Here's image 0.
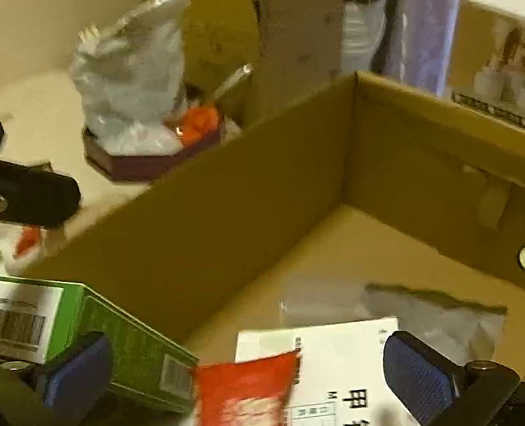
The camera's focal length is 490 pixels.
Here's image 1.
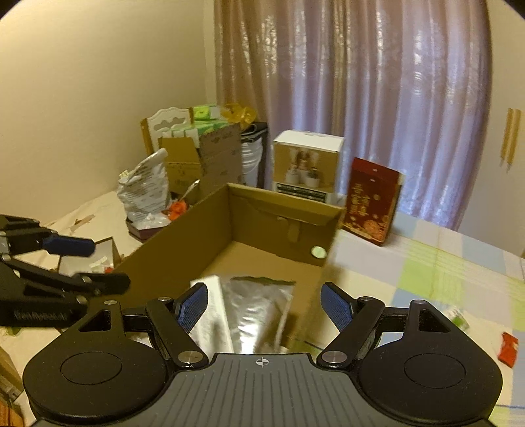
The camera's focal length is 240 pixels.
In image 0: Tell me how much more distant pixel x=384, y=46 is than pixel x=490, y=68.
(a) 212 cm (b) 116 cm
b
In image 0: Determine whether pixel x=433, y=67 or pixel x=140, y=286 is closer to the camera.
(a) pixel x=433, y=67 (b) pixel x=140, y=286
b
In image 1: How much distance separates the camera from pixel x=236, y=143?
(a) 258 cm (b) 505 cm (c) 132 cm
c
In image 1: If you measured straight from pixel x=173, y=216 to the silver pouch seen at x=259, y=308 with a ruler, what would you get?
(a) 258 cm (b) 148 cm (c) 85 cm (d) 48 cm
c
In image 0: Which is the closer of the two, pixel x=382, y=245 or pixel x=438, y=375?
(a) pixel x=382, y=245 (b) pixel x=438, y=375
b
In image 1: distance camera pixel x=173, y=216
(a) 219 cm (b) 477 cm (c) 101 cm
c
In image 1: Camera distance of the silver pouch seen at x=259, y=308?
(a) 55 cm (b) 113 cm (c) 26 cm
c
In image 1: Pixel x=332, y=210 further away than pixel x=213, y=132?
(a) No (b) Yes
a
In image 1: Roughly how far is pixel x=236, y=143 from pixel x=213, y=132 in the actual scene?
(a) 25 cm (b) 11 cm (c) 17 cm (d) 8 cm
a
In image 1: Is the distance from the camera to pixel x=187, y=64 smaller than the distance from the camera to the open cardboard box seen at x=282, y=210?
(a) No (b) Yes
a
